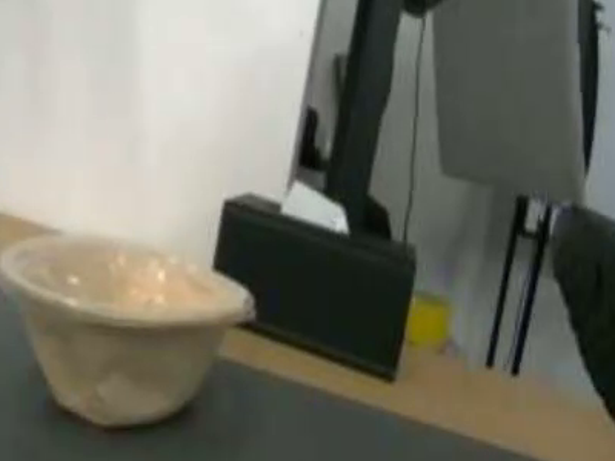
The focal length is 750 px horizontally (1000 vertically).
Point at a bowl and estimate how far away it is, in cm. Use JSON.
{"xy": [122, 328], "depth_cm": 44.3}
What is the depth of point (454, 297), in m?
3.03
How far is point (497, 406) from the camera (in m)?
0.77
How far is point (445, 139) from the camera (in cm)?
220.1
